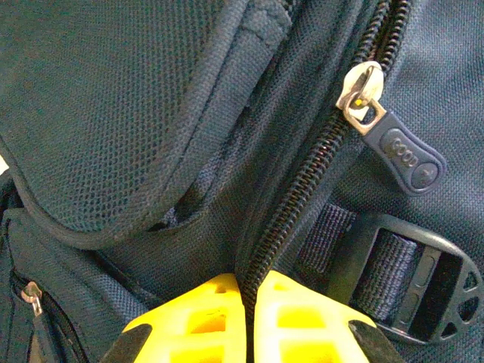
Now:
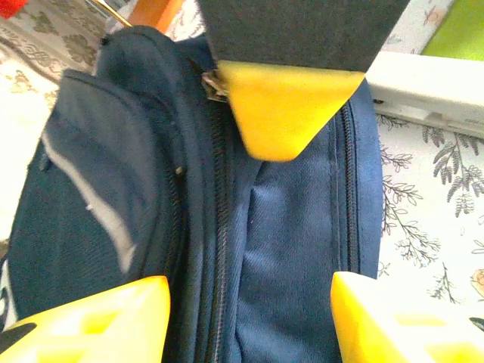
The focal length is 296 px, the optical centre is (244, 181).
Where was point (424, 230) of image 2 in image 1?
out of view
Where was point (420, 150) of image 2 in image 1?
out of view
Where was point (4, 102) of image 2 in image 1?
out of view
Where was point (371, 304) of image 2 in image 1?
on the gripper
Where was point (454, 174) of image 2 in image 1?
out of view
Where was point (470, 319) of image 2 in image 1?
on the gripper
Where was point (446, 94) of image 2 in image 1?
out of view
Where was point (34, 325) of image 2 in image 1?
on the gripper
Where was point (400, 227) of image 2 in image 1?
out of view
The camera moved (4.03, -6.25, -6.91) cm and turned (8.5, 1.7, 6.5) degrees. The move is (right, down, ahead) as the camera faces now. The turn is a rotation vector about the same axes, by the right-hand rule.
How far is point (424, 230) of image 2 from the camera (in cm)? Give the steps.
Same point in image 1: out of view, so can't triangulate
Depth by eye ~ 18.6 cm
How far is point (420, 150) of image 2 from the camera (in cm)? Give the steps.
Same point in image 1: out of view, so can't triangulate
Depth by eye ~ 20.3 cm
